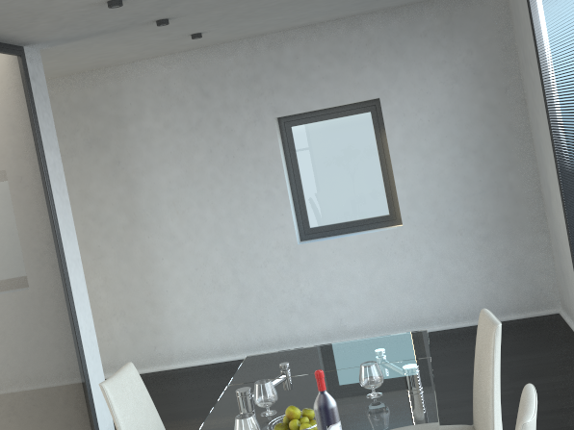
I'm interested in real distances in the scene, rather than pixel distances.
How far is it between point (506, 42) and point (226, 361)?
3.56 m

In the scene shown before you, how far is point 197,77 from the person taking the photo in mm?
7252

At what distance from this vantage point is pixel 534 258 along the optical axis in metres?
7.06

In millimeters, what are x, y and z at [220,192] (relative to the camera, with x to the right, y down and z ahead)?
(-578, -192, 7342)

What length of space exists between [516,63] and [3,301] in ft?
14.5

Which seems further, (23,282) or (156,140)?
(156,140)

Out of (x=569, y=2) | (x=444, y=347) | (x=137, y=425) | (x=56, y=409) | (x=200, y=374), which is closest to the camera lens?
(x=137, y=425)

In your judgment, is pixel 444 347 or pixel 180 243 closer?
pixel 444 347

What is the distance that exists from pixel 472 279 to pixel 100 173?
3312 millimetres

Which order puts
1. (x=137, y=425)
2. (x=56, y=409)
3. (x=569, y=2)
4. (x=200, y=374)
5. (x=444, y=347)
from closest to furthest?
(x=137, y=425) < (x=569, y=2) < (x=56, y=409) < (x=444, y=347) < (x=200, y=374)

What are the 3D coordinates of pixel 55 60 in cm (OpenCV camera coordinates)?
(-173, -115, 628)

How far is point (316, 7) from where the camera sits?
610 centimetres

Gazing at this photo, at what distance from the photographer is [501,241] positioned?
7.08 metres

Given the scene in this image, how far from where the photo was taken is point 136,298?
7.55m

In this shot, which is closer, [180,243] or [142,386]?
[142,386]

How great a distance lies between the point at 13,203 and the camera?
4948 millimetres

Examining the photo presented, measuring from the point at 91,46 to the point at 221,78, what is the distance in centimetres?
152

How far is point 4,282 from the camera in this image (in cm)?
469

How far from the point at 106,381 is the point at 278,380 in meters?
0.80

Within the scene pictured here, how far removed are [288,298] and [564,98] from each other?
307 cm

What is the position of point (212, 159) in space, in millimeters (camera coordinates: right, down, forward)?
(-643, -481, 7315)

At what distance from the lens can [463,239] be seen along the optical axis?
7.12m

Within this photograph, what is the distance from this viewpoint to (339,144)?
24.2 feet
